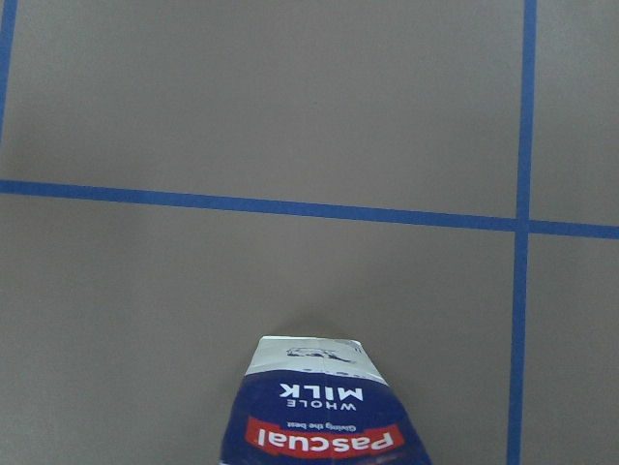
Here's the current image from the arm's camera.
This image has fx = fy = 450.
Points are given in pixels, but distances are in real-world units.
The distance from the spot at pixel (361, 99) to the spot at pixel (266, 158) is 86 millimetres.
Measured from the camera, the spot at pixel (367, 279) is 337 millimetres away.
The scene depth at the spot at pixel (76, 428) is 325 millimetres.
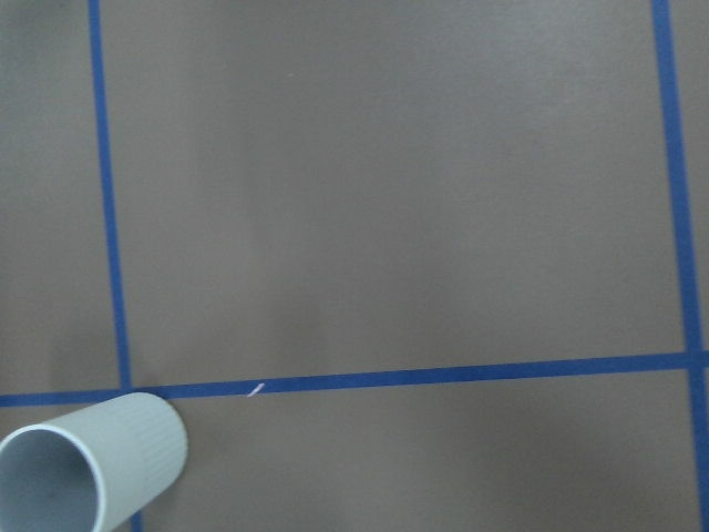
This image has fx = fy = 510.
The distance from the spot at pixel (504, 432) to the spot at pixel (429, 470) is 57 millimetres.
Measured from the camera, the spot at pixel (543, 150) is 329 millimetres away.
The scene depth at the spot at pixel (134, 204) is 393 millimetres.
